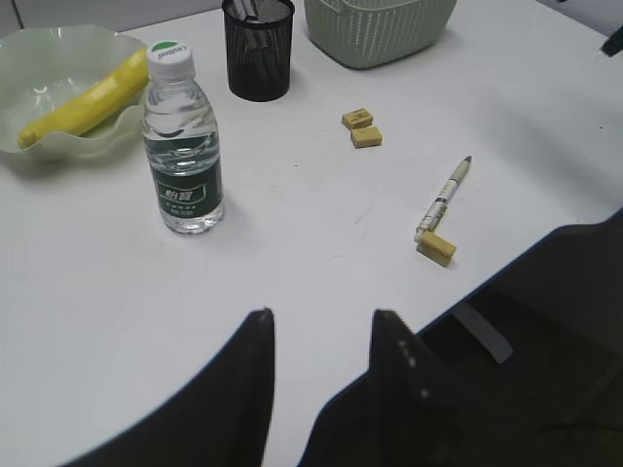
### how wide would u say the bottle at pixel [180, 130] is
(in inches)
2.1 in.

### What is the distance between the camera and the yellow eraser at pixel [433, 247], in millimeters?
435 mm.

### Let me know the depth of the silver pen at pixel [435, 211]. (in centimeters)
47.5 cm.

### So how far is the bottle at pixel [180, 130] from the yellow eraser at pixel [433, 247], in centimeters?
24.1 cm.

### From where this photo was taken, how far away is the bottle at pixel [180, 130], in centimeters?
35.2 cm.

